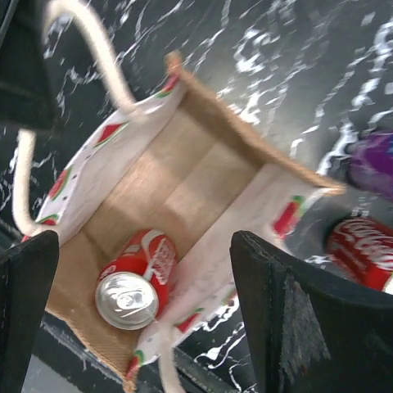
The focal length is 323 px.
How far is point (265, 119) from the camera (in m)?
0.334
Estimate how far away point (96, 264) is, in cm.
35.4
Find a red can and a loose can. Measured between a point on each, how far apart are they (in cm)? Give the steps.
Red can: pixel (133, 285), depth ≈ 26.9 cm
Loose can: pixel (366, 255), depth ≈ 27.1 cm
Gap across the image ≈ 19.9 cm
Depth gap = 27.1 - 26.9 = 0.2 cm
Straight-line distance = sqrt(gap across the image^2 + depth gap^2) = sqrt(19.9^2 + 0.2^2) = 19.9 cm
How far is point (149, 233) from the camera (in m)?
0.352
